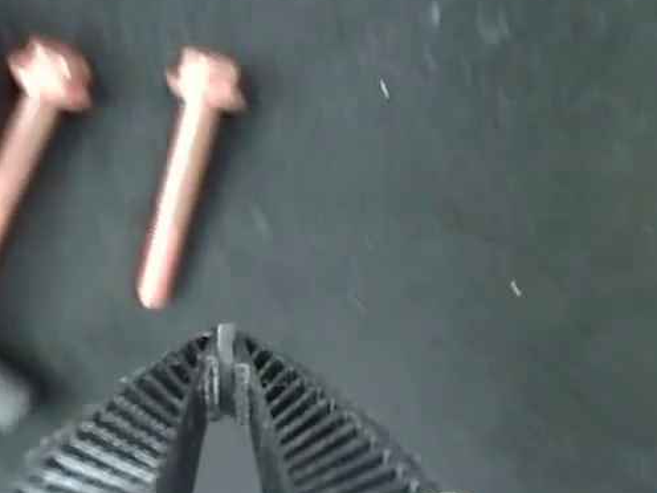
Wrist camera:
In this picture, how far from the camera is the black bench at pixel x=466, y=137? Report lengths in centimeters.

Looks like 16.1 cm.

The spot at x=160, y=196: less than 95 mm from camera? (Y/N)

N

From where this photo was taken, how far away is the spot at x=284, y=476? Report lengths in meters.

Roughly 0.087 m.

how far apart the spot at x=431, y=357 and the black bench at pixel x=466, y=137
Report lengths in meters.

I get 0.065 m.

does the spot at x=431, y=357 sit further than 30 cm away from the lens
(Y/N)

N

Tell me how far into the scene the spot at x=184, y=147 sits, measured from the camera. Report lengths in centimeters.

Its depth is about 15.9 cm.

